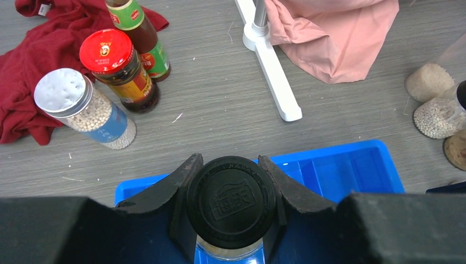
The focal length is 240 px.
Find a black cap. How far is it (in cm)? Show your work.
Position in the image: (230, 196)
Edges: (230, 156), (230, 248)
Span in the image = 248 - 156 = 92 px
Real span ≈ 3.4 cm
Distance = focal length · real span / span in the image = 240 · 3.4 / 92 = 8.9 cm
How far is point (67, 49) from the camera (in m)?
0.397
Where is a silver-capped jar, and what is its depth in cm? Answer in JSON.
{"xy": [68, 98], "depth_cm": 25.9}
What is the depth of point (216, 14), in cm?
48.7
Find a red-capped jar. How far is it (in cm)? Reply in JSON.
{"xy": [109, 56], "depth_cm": 29.2}
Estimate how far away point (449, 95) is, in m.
0.338
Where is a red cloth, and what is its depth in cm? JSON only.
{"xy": [45, 52], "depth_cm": 37.9}
